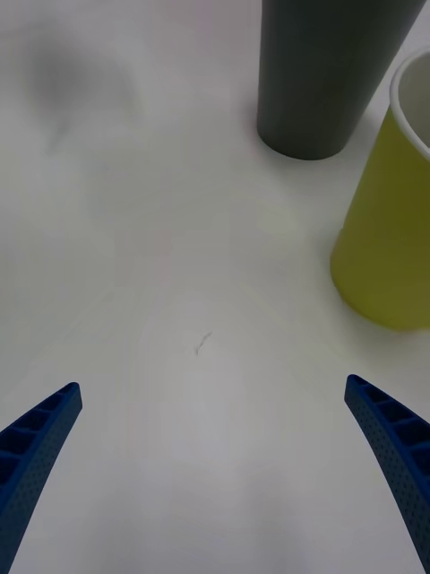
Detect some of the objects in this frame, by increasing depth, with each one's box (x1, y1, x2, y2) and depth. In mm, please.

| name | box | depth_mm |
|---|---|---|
| yellow paper cup | [331, 48, 430, 330] | 336 |
| dark gray cup | [257, 0, 426, 160] | 409 |

